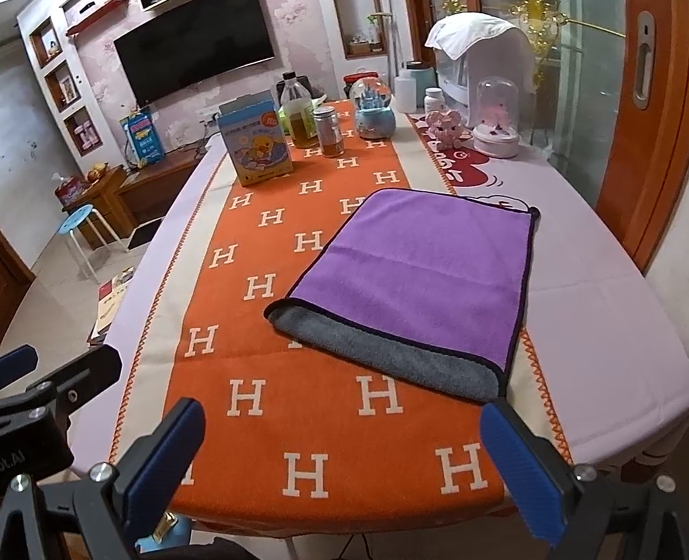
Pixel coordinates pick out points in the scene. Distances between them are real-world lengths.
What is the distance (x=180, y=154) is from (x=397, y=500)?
2626mm

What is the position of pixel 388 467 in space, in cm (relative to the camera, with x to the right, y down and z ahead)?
(4.2, 17.4, 27.8)

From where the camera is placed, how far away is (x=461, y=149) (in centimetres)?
68.5

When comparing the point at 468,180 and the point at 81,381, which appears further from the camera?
the point at 468,180

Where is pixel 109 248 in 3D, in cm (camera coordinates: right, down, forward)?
(-187.4, -28.3, 222.5)

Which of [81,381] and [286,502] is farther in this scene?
[286,502]

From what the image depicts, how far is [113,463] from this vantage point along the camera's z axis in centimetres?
30.5

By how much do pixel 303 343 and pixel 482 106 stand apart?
1.977ft

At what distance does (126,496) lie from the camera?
0.06 metres

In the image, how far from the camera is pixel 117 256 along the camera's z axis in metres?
2.12

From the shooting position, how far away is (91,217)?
2048mm

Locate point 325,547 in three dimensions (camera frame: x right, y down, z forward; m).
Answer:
(-0.057, 0.793, 0.773)

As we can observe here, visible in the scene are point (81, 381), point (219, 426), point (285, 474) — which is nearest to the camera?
point (81, 381)

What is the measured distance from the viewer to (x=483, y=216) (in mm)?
498

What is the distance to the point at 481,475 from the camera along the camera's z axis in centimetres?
25.4

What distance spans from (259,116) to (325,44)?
70.17 inches

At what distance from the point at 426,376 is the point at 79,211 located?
2532 millimetres

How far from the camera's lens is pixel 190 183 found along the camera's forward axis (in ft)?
2.65

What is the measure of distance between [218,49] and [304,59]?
1.979ft

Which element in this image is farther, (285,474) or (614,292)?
(614,292)

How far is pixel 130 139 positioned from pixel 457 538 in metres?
3.09

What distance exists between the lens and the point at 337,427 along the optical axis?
1.036 ft

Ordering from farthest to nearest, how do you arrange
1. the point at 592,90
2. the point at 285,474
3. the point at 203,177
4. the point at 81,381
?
the point at 203,177, the point at 592,90, the point at 285,474, the point at 81,381
